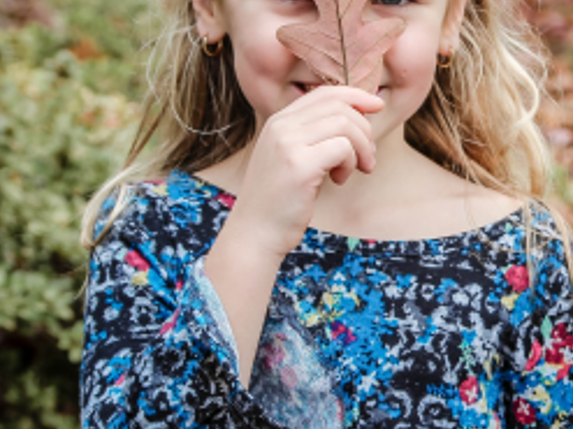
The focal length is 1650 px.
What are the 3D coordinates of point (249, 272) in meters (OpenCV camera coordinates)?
(-0.04, 0.07, 2.01)

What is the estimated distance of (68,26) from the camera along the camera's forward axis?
566 cm

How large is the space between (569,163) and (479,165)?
4381 millimetres

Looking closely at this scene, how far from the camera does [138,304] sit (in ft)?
6.92

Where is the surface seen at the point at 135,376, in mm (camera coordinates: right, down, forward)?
(-174, 194, 2024)

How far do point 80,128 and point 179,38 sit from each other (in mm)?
1619

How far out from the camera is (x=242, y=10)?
2157 millimetres

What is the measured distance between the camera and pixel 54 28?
560 cm

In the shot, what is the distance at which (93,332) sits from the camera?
2125 mm

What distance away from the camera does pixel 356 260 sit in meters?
2.22

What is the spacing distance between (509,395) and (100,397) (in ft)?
1.80

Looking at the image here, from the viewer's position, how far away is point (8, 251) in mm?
3858

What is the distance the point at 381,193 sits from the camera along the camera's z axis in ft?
7.44

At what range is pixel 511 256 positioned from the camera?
223 centimetres

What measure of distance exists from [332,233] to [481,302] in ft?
0.73

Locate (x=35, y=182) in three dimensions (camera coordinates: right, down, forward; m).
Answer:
(-0.56, -0.07, 3.94)
